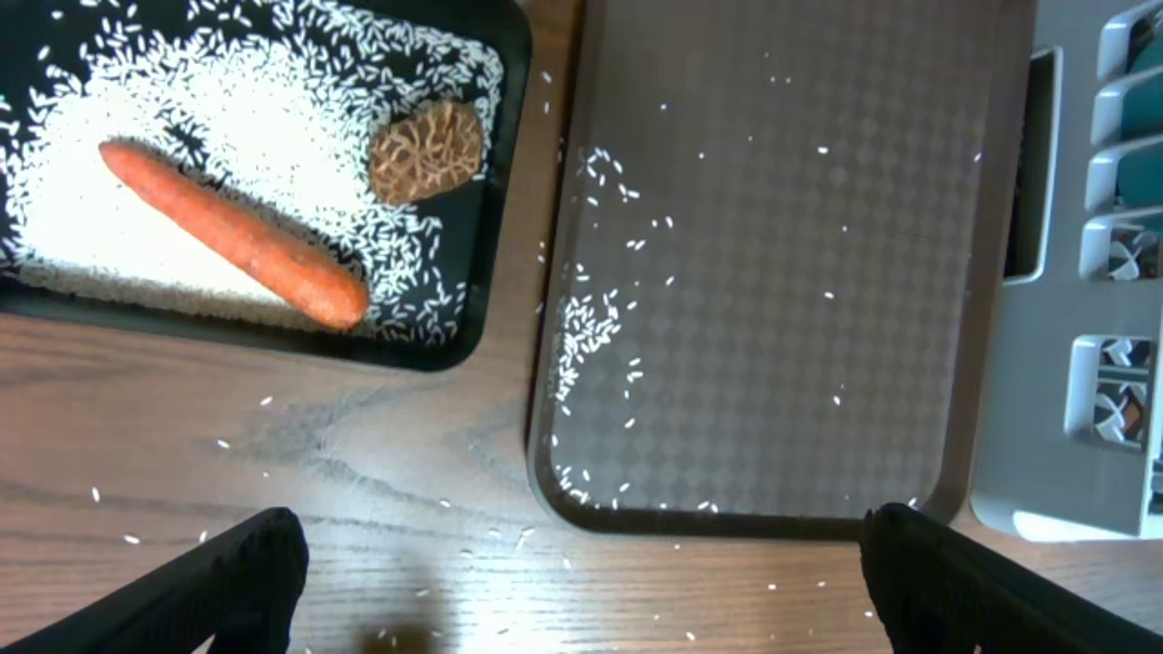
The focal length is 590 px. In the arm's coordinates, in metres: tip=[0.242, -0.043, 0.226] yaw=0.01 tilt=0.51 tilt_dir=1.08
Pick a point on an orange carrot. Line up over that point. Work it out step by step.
Orange carrot: at (288, 266)
Going straight down, the gripper lands at: (472, 382)
Error right in the image: about -0.087 m
Error up in the image: about 0.058 m
Image right, in the arm's axes = (cos(yaw), sin(yaw)) = (cos(0.01), sin(0.01)) = (1.000, 0.010)
Image up, in the arm's axes = (-sin(yaw), cos(yaw)) = (-0.010, 1.000)
Move = error right * image right + error up * image up = -0.087 * (1.000, 0.010) + 0.058 * (-0.010, 1.000) = (-0.088, 0.057) m
Target = tip + move = (0.242, -0.043) + (-0.088, 0.057) = (0.154, 0.014) m
Length of the move = sqrt((-0.088)^2 + 0.057^2) = 0.105 m
Lined up already (within 0.02 m)? 0.105 >= 0.02, so no
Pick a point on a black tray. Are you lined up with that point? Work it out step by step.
Black tray: at (809, 336)
Going straight down, the gripper lands at: (472, 382)
Error right in the image: about 0.207 m
Error up in the image: about 0.025 m
Image right, in the arm's axes = (cos(yaw), sin(yaw)) = (cos(0.01), sin(0.01)) = (1.000, 0.010)
Image up, in the arm's axes = (-sin(yaw), cos(yaw)) = (-0.010, 1.000)
Move = error right * image right + error up * image up = 0.207 * (1.000, 0.010) + 0.025 * (-0.010, 1.000) = (0.207, 0.027) m
Target = tip + move = (0.242, -0.043) + (0.207, 0.027) = (0.449, -0.016) m
Length of the move = sqrt(0.207^2 + 0.027^2) = 0.209 m
Lined up (within 0.02 m)? 0.209 >= 0.02, so no
